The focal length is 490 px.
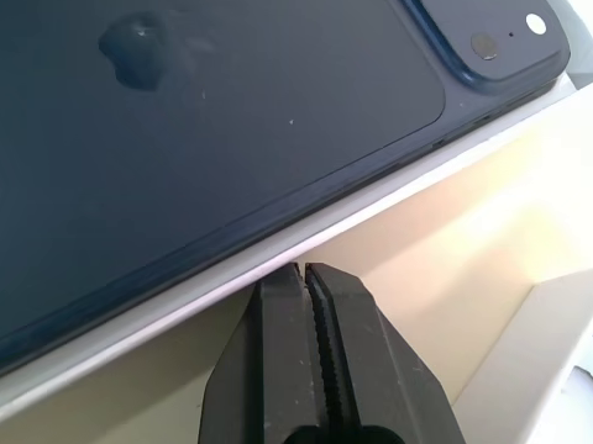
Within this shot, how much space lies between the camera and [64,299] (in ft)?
0.23

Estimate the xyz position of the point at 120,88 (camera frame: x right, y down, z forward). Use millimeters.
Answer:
(-30, -23, 82)

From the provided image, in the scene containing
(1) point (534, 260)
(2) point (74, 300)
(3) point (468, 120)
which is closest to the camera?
(2) point (74, 300)

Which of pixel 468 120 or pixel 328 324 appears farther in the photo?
pixel 468 120

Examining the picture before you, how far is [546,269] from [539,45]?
64mm

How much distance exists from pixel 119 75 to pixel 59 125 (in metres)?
0.01

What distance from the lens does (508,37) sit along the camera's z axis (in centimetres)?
11.3

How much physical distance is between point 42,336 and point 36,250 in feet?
0.04

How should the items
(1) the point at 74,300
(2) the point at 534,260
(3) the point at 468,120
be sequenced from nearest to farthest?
(1) the point at 74,300 → (3) the point at 468,120 → (2) the point at 534,260

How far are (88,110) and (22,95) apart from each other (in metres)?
0.01

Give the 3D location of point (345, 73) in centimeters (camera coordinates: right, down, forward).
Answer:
(0.9, -2.9, 9.7)

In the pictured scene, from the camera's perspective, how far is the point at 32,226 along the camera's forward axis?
0.07 metres

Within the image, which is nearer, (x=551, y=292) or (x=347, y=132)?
(x=347, y=132)

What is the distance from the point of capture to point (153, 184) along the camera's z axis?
0.08 metres

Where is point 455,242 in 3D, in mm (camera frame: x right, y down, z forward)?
(43, 6, 137)

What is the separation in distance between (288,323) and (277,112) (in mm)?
39

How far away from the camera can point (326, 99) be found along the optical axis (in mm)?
94

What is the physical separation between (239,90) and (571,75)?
88 millimetres

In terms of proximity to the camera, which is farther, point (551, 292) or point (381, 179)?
point (551, 292)

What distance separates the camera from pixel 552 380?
0.358ft

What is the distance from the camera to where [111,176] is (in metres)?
0.08

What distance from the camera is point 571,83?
0.12 m

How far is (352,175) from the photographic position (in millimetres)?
90
